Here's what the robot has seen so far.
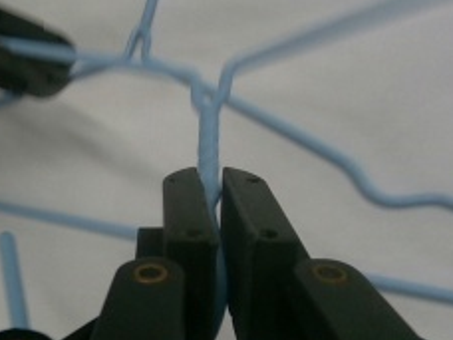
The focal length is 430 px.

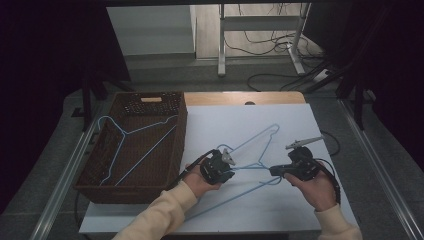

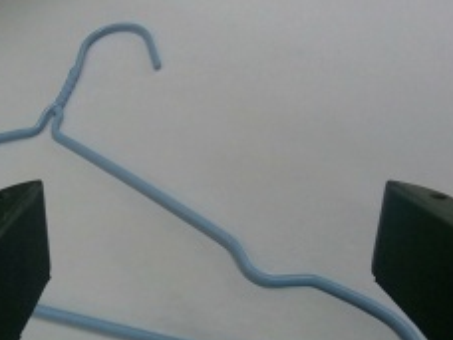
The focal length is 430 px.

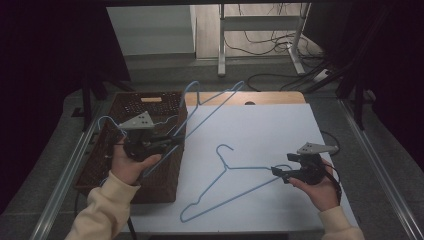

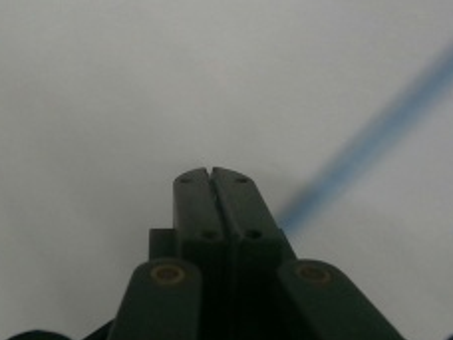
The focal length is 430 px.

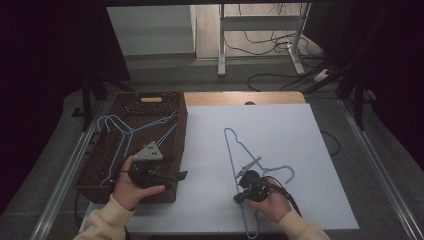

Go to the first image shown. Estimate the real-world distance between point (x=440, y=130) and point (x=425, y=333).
roughly 8.6 centimeters

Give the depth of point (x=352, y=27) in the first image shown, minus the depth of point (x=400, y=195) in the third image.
13.3 centimeters

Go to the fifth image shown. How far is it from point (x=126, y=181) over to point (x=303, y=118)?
roughly 5.1 centimeters

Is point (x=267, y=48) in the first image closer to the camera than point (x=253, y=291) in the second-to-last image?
no

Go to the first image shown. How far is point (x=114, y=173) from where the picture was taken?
roughly 22.5 centimeters

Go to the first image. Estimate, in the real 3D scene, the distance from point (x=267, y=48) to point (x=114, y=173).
roughly 10.4 centimeters

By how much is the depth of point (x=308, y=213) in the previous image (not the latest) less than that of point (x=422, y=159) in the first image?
8.7 centimeters

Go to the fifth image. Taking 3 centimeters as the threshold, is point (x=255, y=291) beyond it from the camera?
yes

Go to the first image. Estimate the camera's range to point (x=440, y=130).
roughly 20.3 centimeters

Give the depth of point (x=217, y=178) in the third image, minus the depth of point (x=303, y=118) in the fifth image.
10.5 centimeters

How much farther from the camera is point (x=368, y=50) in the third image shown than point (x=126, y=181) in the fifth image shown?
14.6 centimeters

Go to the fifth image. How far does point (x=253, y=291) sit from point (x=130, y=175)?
roughly 6.2 centimeters

